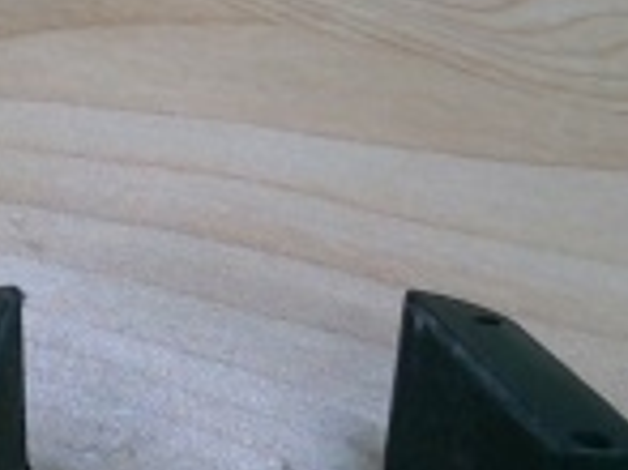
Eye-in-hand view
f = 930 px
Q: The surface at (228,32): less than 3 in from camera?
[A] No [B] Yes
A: A
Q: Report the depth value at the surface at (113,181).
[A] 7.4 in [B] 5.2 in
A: B
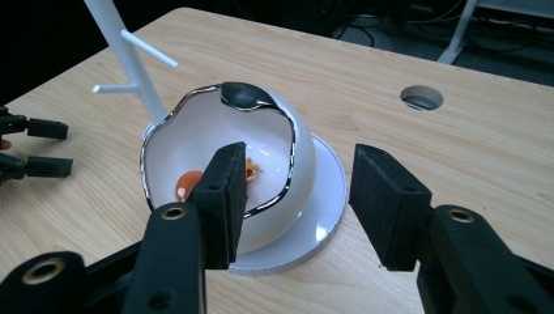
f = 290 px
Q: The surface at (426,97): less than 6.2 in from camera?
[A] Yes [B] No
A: B
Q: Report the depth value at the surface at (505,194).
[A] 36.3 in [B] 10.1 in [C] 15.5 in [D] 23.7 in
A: B
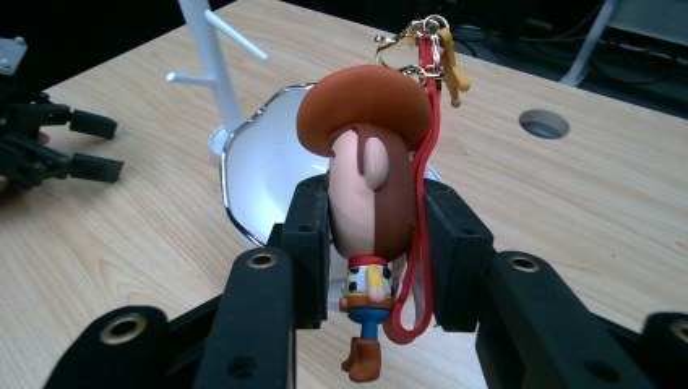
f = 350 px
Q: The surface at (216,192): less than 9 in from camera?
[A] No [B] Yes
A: A
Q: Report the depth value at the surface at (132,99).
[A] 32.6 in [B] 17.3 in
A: B
